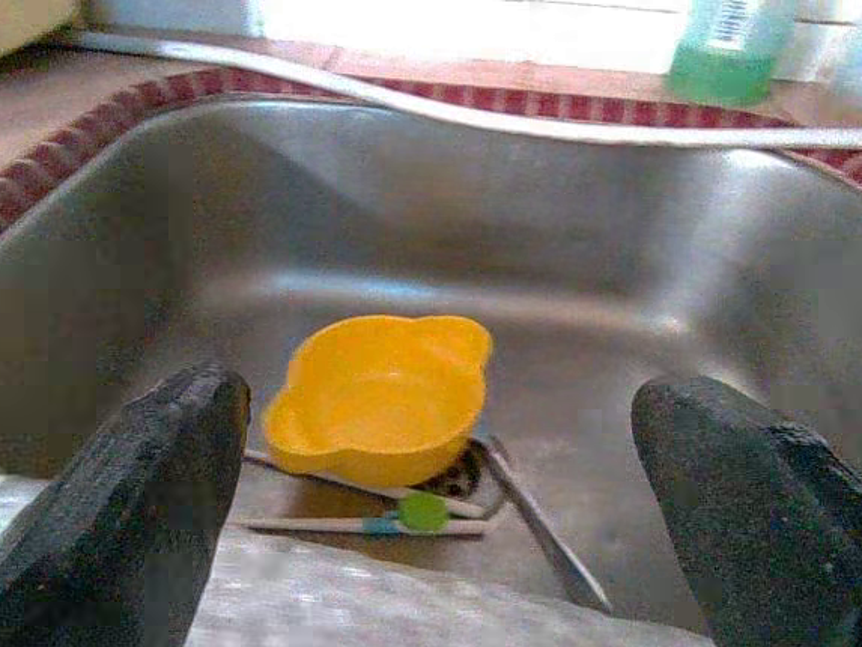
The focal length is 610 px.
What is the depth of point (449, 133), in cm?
36.9
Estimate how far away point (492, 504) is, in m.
0.340
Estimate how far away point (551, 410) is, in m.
0.387
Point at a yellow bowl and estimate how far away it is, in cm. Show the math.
Position in the image: (378, 394)
Edges: (284, 383), (479, 411)
Apparent size = sqrt((479 - 284)**2 + (411 - 383)**2) = 197 px
Real size ~ 10.4 cm
Depth = focal length * real size / apparent size = 610 * 10.4 / 197 = 32.2 cm
